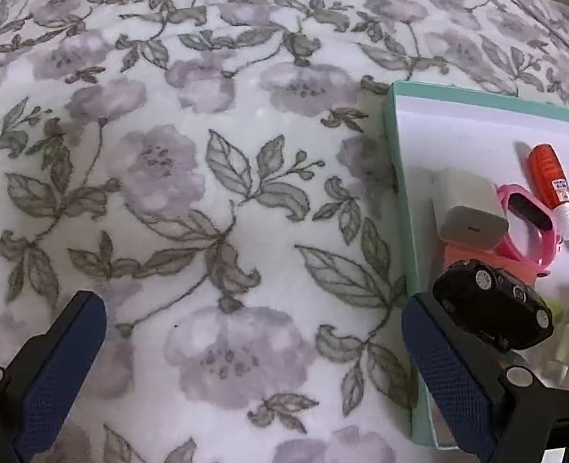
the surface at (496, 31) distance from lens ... 33.8 cm
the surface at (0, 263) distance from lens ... 20.1 cm
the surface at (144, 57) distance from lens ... 27.7 cm
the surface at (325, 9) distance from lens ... 31.5 cm
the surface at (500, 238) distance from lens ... 20.3 cm
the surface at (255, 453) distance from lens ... 17.8 cm
